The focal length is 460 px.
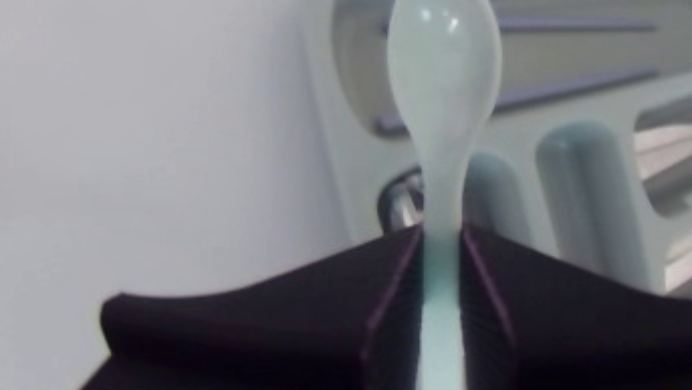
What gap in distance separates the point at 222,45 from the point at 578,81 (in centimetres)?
18.2

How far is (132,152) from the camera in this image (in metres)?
0.194

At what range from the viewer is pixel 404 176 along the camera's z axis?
0.570 ft

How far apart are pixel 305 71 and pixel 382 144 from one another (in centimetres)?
5.8

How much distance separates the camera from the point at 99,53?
0.194m

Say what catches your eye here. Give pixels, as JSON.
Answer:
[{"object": "tray", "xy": [348, 39]}, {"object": "spoon", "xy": [442, 59]}]

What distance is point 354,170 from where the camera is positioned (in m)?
0.172

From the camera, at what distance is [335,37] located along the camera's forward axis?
0.591 feet

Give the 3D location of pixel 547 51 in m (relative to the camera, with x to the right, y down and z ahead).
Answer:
(0.105, -0.075, 0.217)

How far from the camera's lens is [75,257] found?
0.621 ft

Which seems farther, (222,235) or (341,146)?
(222,235)

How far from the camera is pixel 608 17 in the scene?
8.74 inches

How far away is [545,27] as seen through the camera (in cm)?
21.4

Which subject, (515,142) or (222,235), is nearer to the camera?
(515,142)

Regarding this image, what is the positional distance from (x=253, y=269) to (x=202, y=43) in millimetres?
104

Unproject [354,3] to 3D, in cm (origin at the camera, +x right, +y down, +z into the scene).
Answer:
(0.1, -8.4, 19.1)

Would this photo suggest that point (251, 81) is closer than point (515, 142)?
No

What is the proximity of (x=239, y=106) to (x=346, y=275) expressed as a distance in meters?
0.147
